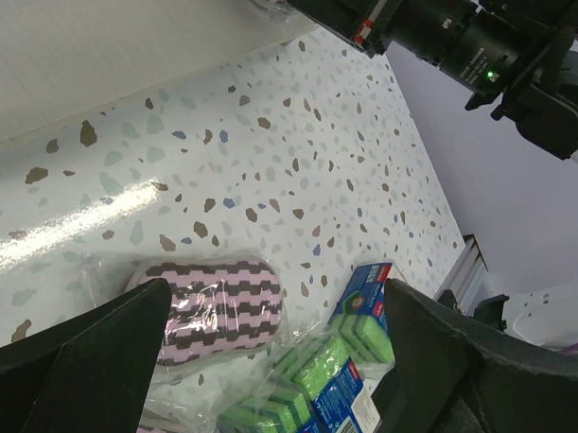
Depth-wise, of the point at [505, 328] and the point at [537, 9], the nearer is the point at [537, 9].
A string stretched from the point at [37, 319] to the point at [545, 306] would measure 583 mm.
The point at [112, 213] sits 339 mm from the camera.
